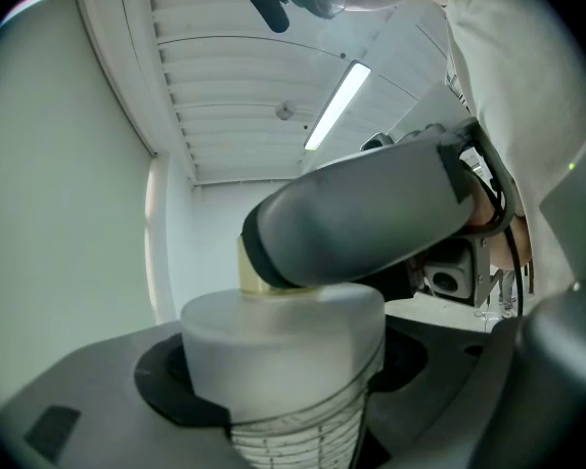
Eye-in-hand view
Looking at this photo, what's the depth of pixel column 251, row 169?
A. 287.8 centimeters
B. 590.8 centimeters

A.

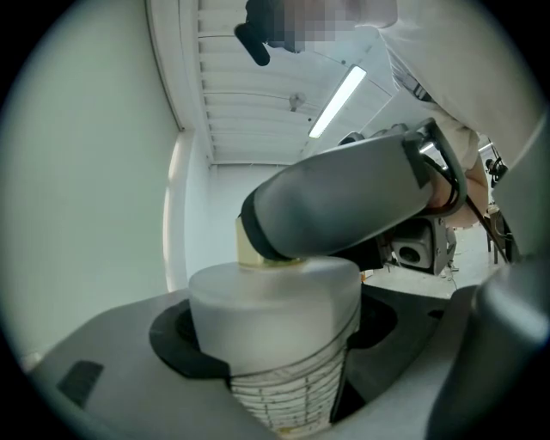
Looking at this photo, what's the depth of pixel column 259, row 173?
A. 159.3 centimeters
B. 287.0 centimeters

B.

